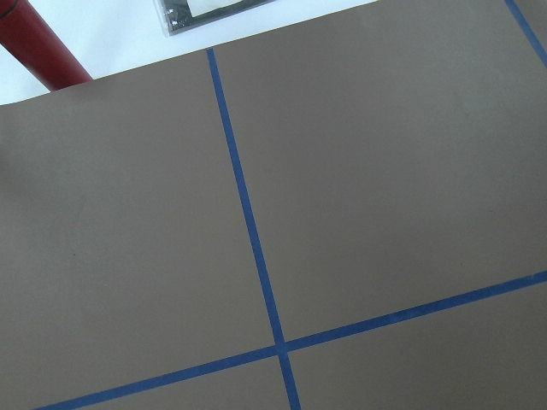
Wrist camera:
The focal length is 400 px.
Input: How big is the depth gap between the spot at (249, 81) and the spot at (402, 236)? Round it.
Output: 9 cm
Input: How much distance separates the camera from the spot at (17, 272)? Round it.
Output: 47 cm
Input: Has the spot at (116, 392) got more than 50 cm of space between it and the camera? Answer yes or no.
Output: No
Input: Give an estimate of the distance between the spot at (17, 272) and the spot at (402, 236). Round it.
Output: 44 cm
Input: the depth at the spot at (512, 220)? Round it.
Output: 43 cm
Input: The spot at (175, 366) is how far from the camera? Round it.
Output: 41 cm
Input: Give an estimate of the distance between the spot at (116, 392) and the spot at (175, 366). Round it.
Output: 7 cm
